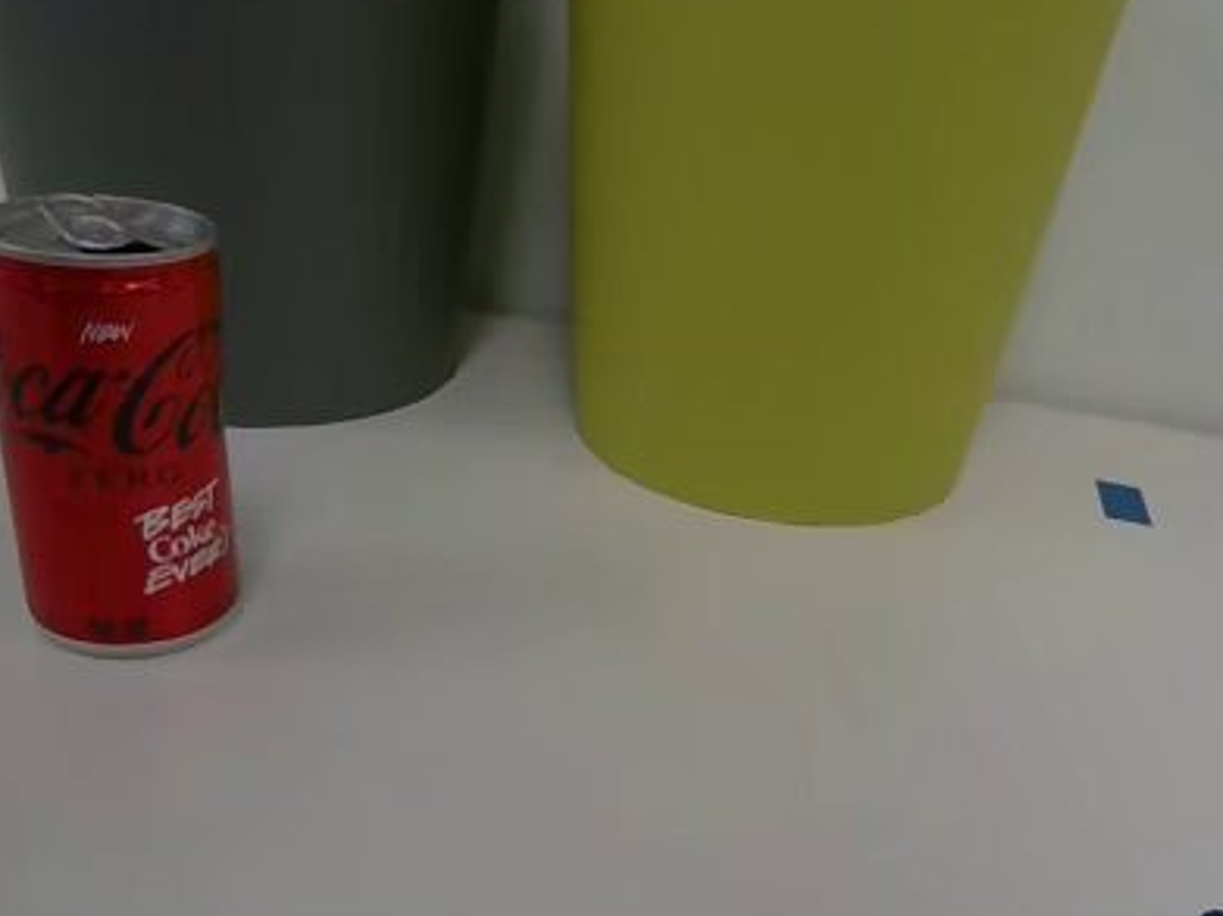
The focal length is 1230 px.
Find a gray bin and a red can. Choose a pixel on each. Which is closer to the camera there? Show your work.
Gray bin: at (248, 76), depth ≈ 37.9 cm
Red can: at (117, 426), depth ≈ 28.0 cm
Depths: 28.0 < 37.9
Closer to the camera: red can
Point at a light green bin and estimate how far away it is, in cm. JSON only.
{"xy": [839, 139], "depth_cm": 36.5}
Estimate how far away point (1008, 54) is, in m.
0.36
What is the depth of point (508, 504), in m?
0.42
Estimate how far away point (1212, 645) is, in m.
0.41
